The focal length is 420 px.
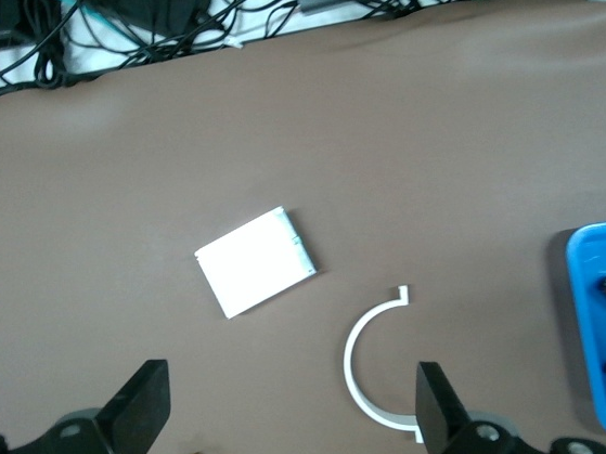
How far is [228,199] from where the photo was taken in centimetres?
59.7

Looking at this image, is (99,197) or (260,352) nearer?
(260,352)

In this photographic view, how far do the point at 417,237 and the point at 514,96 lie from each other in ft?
0.77

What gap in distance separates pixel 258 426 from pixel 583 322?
17.31 inches

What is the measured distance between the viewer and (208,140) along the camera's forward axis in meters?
0.61

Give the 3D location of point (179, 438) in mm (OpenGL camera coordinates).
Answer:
(-170, -292, -584)

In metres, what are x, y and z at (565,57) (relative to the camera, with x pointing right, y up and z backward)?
(0.357, 0.230, -0.553)

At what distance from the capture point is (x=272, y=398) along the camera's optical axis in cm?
57.2

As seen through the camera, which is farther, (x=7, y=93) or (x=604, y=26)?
(x=7, y=93)

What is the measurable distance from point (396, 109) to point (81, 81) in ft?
1.53

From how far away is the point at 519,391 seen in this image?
1.752ft

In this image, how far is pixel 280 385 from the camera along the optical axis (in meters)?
0.57

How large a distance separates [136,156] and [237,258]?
0.22 meters

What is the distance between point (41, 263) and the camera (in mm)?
624

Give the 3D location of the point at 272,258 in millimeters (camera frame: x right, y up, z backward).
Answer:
(-39, -40, -546)

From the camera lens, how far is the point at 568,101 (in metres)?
0.55

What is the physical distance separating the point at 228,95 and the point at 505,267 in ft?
1.48

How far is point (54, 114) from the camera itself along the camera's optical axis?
2.091ft

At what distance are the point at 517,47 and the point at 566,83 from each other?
8.2cm

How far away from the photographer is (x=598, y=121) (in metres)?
0.54

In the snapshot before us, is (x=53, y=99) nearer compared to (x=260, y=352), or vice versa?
(x=260, y=352)
